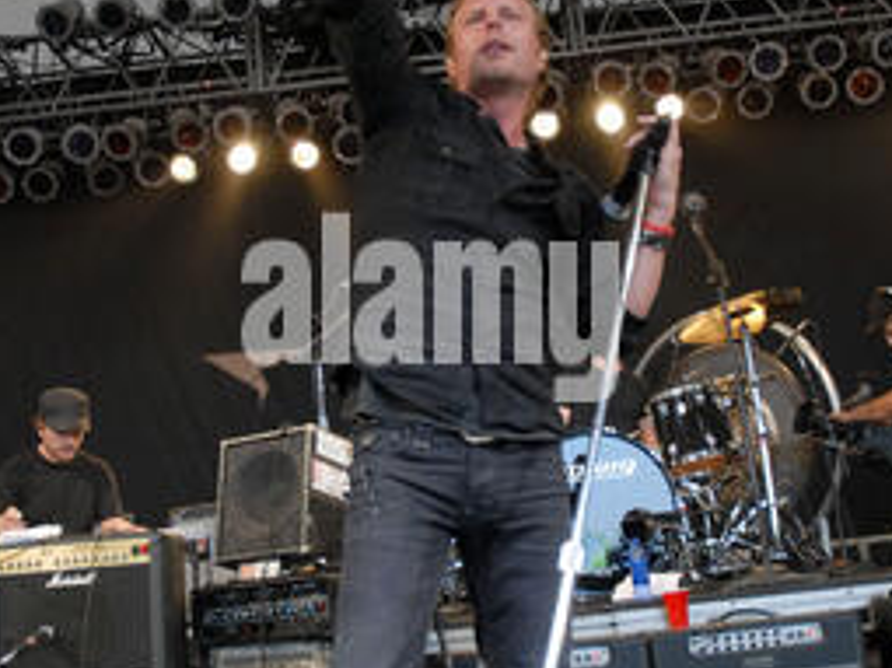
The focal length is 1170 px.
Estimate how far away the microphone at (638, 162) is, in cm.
191.7
